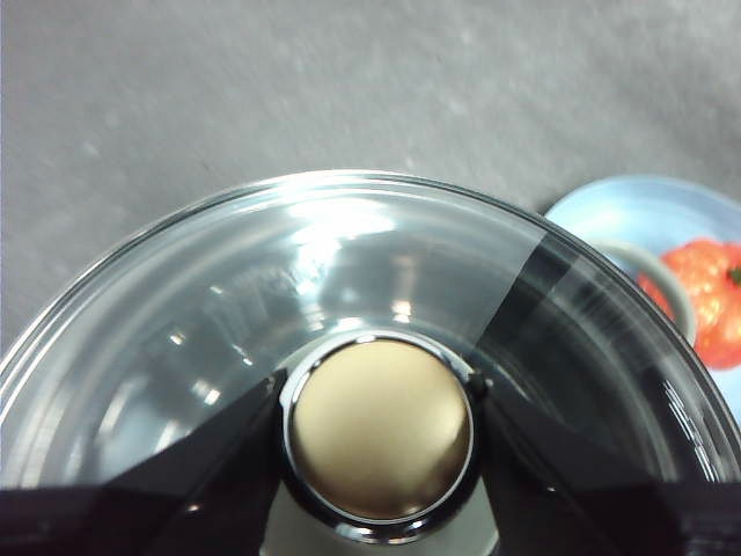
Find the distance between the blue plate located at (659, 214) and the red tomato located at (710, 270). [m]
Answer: 0.090 m
